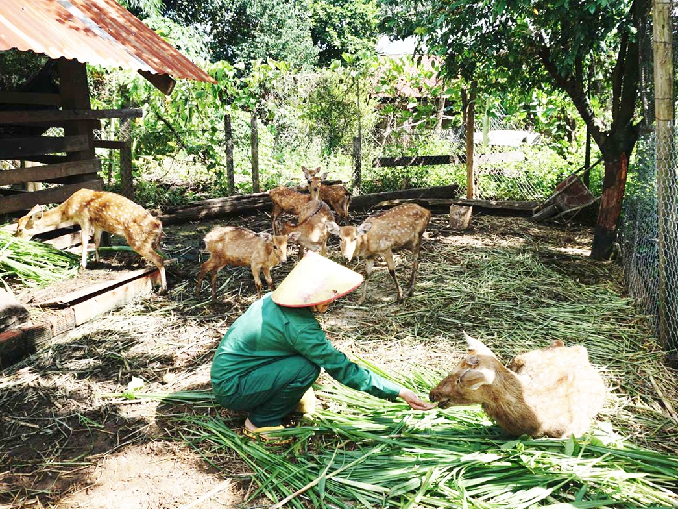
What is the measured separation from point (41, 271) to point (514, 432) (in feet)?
18.7

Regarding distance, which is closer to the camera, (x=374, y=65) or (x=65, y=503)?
(x=65, y=503)

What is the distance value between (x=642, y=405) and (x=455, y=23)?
533 centimetres

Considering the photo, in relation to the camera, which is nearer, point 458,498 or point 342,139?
point 458,498

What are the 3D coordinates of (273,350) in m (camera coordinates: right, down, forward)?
(-0.43, 0.63, 3.74)

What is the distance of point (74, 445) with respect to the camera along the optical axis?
397cm

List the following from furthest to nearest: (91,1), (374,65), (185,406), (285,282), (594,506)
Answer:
(374,65)
(91,1)
(185,406)
(285,282)
(594,506)

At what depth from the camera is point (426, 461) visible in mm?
3443

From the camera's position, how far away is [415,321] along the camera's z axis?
6.04 m

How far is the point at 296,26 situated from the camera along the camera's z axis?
31.8m

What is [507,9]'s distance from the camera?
22.5ft

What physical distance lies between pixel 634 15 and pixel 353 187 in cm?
676

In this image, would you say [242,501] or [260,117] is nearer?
[242,501]

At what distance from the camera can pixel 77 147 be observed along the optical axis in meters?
7.86

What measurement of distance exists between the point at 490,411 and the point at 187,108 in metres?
11.7

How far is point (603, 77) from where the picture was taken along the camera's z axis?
943 centimetres

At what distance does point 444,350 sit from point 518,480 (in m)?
2.09

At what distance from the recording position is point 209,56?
2405cm

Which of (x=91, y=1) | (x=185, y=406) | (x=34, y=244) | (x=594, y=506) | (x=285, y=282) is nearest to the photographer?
(x=594, y=506)

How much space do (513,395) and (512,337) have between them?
2.10 m

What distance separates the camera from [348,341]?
5558 millimetres

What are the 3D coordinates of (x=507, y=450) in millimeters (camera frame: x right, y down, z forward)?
(1031, 1199, 3439)

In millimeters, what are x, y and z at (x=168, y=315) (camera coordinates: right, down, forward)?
(-1896, 675, 6305)
